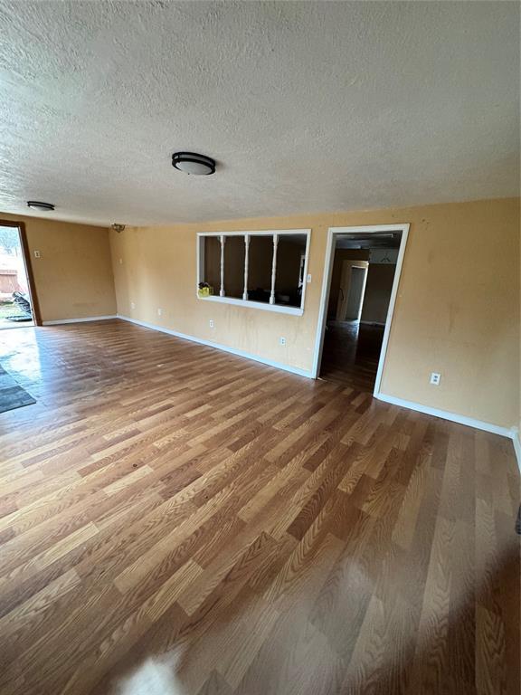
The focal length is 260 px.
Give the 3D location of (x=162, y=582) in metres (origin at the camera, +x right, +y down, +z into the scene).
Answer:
(-0.48, 1.15, 1.28)

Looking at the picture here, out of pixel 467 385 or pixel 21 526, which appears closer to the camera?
pixel 21 526

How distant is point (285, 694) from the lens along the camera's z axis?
94 centimetres

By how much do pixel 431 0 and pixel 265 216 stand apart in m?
3.37

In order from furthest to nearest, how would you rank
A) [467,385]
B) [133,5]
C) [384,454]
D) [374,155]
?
[467,385], [384,454], [374,155], [133,5]

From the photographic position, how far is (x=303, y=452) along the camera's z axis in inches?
88.6

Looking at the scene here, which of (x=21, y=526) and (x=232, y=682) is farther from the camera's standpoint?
(x=21, y=526)

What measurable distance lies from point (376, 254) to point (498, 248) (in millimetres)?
6136

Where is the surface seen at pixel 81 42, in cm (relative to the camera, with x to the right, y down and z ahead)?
(-69, -117, 100)

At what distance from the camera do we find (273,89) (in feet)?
3.92

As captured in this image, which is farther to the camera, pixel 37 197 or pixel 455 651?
pixel 37 197

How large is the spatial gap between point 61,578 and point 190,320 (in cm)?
459

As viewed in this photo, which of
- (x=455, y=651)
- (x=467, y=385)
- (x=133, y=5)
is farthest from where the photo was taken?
(x=467, y=385)

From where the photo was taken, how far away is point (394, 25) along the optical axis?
0.86 meters

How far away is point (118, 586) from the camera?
1244mm

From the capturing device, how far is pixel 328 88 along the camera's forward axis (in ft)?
3.82

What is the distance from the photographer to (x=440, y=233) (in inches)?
109

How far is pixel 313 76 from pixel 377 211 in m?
2.36

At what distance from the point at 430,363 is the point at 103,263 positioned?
299 inches

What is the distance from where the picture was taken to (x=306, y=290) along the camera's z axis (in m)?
3.80

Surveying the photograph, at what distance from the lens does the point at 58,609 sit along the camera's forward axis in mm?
1144

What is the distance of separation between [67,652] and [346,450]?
6.64 feet

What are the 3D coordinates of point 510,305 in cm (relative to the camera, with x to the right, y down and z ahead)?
(241, -41, 252)
